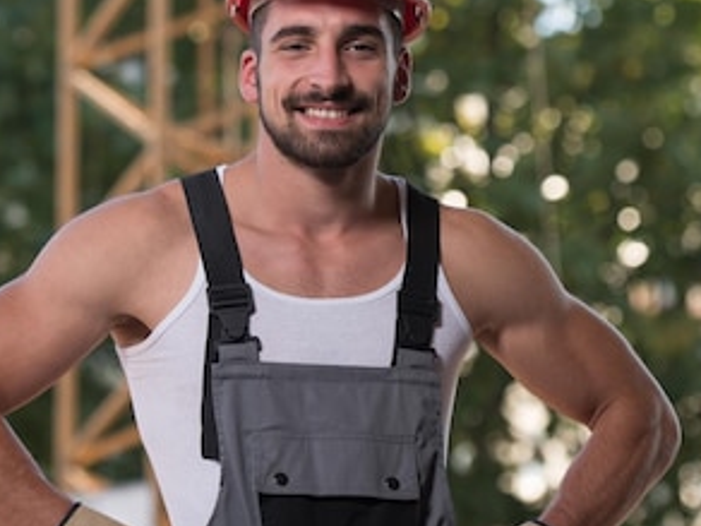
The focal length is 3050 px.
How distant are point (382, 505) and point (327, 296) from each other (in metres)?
0.24

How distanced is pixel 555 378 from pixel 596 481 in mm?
124

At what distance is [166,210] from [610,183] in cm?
1799

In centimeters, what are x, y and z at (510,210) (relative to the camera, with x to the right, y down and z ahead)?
(106, -35, 2013)

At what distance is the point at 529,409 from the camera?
21.9 m

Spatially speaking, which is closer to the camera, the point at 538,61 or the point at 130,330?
the point at 130,330

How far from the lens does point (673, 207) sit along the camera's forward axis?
839 inches

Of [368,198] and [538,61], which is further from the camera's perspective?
[538,61]

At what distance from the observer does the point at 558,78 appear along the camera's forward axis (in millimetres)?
21414

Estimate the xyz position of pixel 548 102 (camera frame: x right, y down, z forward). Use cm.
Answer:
(140, -114, 2157)

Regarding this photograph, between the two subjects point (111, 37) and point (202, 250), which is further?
point (111, 37)

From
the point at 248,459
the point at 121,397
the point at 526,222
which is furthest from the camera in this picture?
the point at 526,222

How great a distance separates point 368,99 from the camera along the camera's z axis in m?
3.23

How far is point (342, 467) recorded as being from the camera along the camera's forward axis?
310cm

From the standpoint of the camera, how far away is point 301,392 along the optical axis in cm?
311

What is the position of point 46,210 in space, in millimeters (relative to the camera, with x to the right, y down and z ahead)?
(-2082, -362, 20948)

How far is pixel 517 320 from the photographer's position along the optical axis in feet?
11.0

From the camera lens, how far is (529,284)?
3346mm

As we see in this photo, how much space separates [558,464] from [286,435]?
61.2 ft

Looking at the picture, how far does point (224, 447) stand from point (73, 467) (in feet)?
40.5

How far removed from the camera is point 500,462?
68.3 ft

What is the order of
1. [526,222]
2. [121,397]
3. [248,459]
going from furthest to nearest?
[526,222], [121,397], [248,459]

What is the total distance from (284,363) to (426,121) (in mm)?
17727
